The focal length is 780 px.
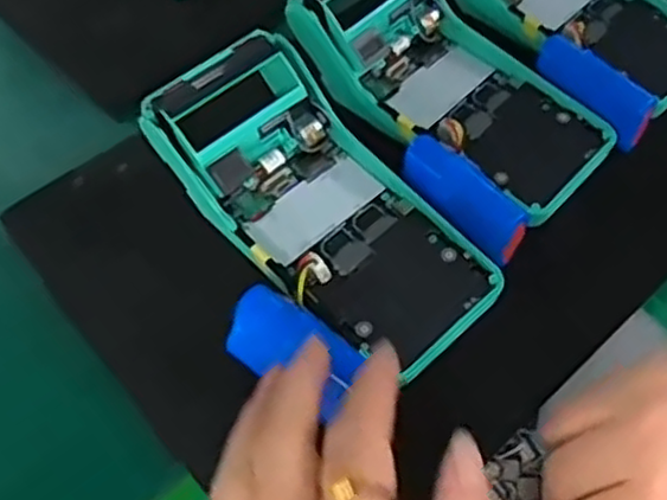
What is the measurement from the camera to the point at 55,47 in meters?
0.515

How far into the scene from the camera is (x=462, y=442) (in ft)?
0.835

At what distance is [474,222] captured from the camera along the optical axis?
355 millimetres

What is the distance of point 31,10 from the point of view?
1.721ft

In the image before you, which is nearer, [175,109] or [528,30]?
[175,109]

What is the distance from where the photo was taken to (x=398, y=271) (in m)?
0.359

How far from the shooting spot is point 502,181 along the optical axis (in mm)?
375

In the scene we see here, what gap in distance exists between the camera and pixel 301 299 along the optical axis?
0.346 metres

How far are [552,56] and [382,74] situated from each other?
94 mm

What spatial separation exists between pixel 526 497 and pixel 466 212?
0.129 meters

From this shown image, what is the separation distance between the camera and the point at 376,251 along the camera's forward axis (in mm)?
366

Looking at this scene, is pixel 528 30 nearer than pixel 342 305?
No

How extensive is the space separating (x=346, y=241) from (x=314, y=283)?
2.8 cm

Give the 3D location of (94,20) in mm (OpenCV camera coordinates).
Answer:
(-147, -146, 523)

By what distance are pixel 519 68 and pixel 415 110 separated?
0.061 m

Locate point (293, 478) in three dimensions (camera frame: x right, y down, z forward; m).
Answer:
(-0.010, 0.067, 0.239)

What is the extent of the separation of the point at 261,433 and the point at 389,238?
5.28 inches

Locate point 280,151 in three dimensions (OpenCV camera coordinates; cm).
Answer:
(-2.4, -4.8, 38.3)

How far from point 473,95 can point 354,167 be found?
76mm
